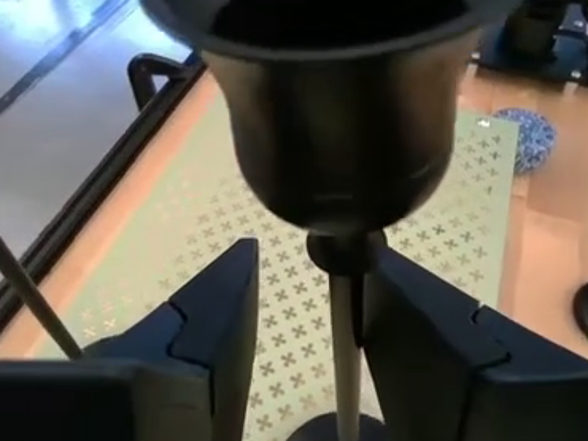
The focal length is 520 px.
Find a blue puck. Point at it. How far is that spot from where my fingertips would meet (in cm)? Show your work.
Where the fingertips would meet: pixel (305, 260), depth ≈ 11.0 cm
Blue puck: pixel (536, 132), depth ≈ 49.1 cm
Forward = object depth - fingertip depth = 49.1 - 11.0 = 38.1 cm
Right of the fingertips ≈ 25.8 cm
Down from the fingertips ≈ -5.5 cm
Total distance = √(forward² + right² + down²) = √(38.1² + 25.8² + (-5.5)²) = 46.3 cm
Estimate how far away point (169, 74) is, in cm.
61.3
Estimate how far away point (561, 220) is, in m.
0.469
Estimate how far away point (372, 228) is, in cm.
7.5
